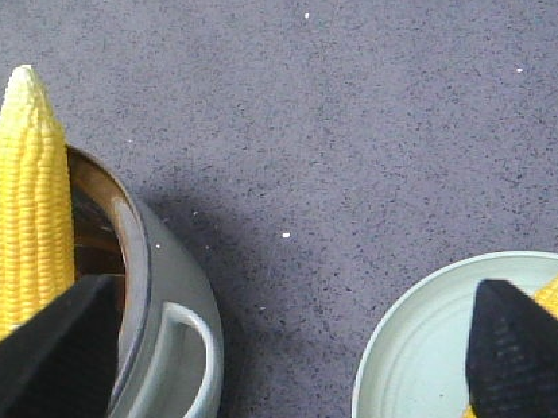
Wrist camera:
gripper has to go left to reach the cream plate near (410,397)? True or false?
false
in gripper-cam coordinates, is the cream plate near (410,397) an up move or a down move?
down
What forward distance along the approach axis separates the fingertips from the cream plate near (410,397)? I need it in m.
0.211m
